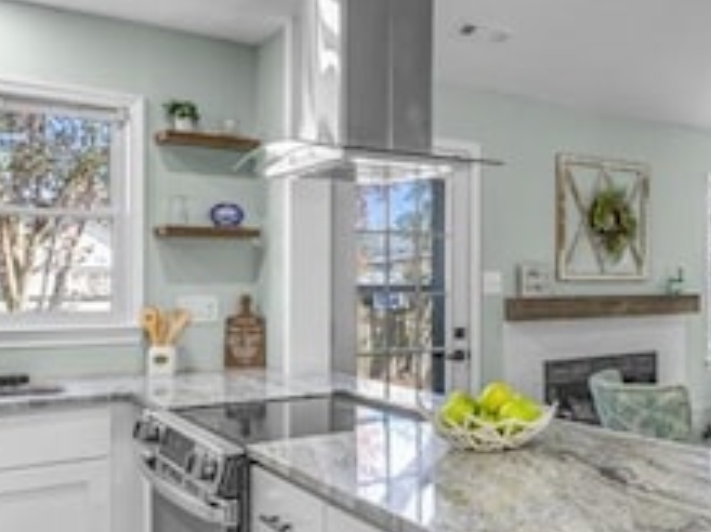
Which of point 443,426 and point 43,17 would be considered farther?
point 43,17

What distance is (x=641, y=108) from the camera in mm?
5252

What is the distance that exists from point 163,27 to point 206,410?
187 cm

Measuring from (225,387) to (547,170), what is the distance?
8.58 ft

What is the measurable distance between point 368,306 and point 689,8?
2.27 metres

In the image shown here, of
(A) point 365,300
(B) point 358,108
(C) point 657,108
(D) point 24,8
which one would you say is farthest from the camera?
(C) point 657,108

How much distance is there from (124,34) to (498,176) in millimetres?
2070

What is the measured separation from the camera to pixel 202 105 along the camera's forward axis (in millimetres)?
3972

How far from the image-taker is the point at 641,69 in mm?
4715

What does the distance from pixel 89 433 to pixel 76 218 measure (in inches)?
38.5

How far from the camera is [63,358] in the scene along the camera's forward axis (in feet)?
12.2

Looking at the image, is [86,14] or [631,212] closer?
[86,14]

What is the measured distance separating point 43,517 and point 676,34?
3670 millimetres

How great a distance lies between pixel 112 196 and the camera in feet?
12.7

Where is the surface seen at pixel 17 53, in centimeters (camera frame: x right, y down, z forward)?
(-121, -81, 371)

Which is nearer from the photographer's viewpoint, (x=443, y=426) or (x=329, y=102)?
(x=443, y=426)

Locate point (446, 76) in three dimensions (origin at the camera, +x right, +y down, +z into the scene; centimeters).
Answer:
(55, -105, 472)

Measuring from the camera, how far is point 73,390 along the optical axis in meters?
3.29

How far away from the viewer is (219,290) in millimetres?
3948

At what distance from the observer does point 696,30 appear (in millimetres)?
4305

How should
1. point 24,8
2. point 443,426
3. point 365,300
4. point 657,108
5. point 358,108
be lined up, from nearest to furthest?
point 443,426
point 358,108
point 24,8
point 365,300
point 657,108

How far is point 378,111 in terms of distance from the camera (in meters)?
2.51

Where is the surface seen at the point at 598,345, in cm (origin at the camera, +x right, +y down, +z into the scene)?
(159, 51, 520)
